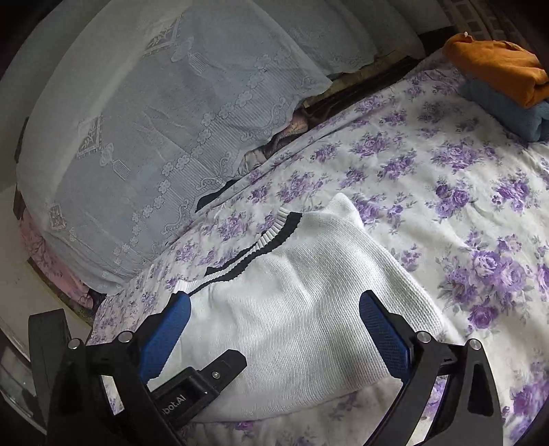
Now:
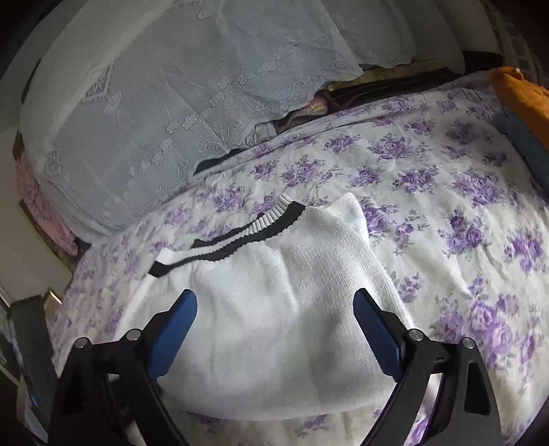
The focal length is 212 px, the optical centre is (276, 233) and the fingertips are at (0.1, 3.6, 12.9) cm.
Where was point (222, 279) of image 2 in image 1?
[238, 293]
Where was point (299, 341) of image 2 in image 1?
[317, 328]
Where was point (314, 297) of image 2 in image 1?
[323, 285]
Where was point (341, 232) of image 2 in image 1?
[336, 224]
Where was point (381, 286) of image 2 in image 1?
[382, 261]
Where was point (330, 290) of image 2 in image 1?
[335, 274]
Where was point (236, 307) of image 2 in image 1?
[254, 313]
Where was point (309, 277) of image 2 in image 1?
[315, 269]
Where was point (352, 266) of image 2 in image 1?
[351, 249]
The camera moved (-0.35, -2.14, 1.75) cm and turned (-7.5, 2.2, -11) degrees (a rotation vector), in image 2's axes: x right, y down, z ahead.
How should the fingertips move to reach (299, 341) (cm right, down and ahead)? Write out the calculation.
In image 1: (317, 328)
Lens distortion: significant, but it mostly cancels in the depth
Corrected for the turn = (317, 328) rotated by (7.5, -2.2, 11) degrees = (292, 301)
Parallax in y = 301 − 341 = -40 px
Pixels from centre = 301 − 233 = 68 px
Depth = (focal length × move down − pixels from centre × move ahead) / parallax = (212 × (-2.14) − 68 × 1.75) / (-40) = (-453.68 − 119) / (-40) = -572.68 / (-40) = 14.3 cm
Right of the camera ≈ 1.7 cm
Down from the camera ≈ 8.1 cm
From the fingertips = (right, down, depth) − fingertips = (1.7, 8.1, 14.3) − (0.1, 3.6, 12.9) = (1.6, 4.5, 1.4) cm
Between the fingers? no
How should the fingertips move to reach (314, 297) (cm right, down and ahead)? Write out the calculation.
In image 1: (323, 285)
Lens distortion: small
Corrected for the turn = (323, 285) rotated by (7.5, -2.2, 11) degrees = (306, 263)
Parallax in y = 263 − 297 = -34 px
Pixels from centre = 263 − 233 = 30 px
Depth = (focal length × move down − pixels from centre × move ahead) / parallax = (212 × (-2.14) − 30 × 1.75) / (-34) = (-453.68 − 52.5) / (-34) = -506.18 / (-34) = 14.9 cm
Right of the camera ≈ 2.8 cm
Down from the camera ≈ 4.7 cm
From the fingertips = (right, down, depth) − fingertips = (2.8, 4.7, 14.9) − (0.1, 3.6, 12.9) = (2.7, 1.1, 2.0) cm
Between the fingers? no
